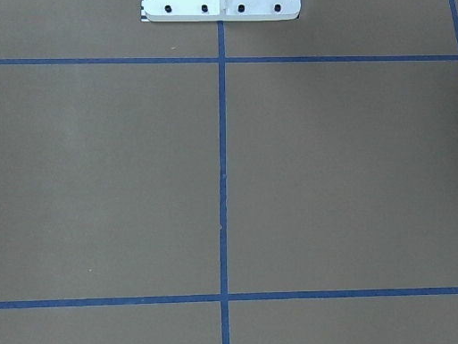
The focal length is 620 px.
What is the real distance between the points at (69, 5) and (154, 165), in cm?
34.3
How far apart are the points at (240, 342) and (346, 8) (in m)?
0.608
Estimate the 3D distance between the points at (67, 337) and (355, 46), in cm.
64.0
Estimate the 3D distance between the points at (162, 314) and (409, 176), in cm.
41.5
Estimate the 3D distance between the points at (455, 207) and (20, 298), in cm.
62.3
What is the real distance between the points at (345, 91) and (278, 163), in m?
0.173
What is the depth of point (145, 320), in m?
0.816
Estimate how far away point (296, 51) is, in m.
1.010
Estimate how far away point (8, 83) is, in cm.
96.1
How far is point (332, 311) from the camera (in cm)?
83.3
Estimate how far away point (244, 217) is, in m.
0.880
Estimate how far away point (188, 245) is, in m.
0.862
